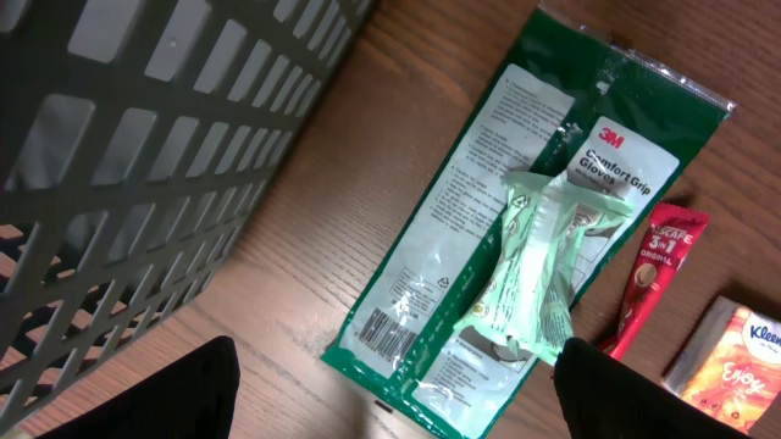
Question: A lid slides in horizontally and hides the pale green packet at (x=519, y=315) only after hiding the barcode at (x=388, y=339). From which side of the image does it enter: right or left?
Answer: Left

Question: After rotating this photo by 180 degrees, is the barcode to the left or right of the pale green packet at (x=519, y=315)?
Answer: Right

